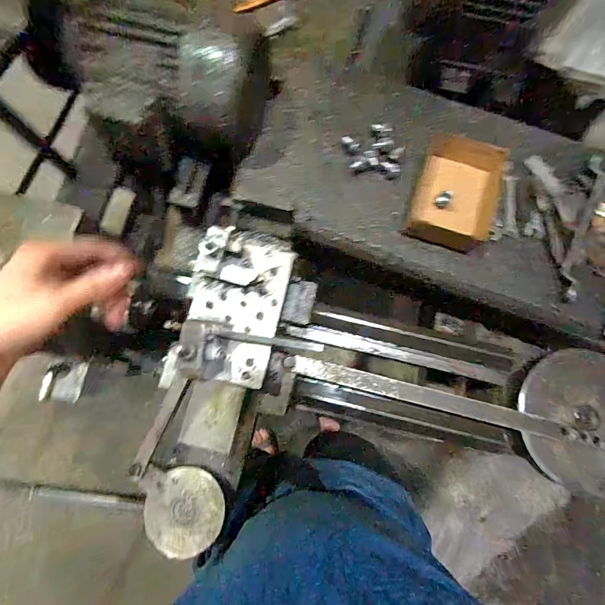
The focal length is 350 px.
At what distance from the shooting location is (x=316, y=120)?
1.959 ft

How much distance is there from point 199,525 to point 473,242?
55.9 centimetres

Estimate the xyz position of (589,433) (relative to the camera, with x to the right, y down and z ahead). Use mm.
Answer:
(386, 177, 472)

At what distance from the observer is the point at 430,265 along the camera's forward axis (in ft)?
1.857

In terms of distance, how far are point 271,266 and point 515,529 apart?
134.4 cm

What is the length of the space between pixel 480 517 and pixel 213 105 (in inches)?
58.66

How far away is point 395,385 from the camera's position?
1.552 ft

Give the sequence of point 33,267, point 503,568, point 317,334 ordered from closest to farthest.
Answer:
point 33,267
point 317,334
point 503,568

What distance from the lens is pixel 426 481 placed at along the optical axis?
128.9 centimetres

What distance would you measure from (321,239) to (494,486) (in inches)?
47.14

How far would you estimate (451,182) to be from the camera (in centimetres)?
55.9

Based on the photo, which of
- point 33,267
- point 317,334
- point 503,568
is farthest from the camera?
point 503,568

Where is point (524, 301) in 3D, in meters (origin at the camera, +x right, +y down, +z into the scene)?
(0.368, -0.002, 0.584)

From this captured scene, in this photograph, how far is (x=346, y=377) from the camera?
484 millimetres

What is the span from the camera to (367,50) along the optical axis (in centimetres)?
76.0

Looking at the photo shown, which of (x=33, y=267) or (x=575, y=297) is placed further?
(x=575, y=297)

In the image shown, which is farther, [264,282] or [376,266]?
[376,266]

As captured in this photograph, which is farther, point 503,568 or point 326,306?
point 503,568

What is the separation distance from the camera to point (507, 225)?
567mm

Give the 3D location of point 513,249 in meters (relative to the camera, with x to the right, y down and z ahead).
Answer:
(0.336, -0.085, 0.560)

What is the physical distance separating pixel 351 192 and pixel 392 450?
106.6 centimetres

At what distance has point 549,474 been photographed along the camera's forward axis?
47.3cm

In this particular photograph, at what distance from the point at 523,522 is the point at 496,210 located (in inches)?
46.59
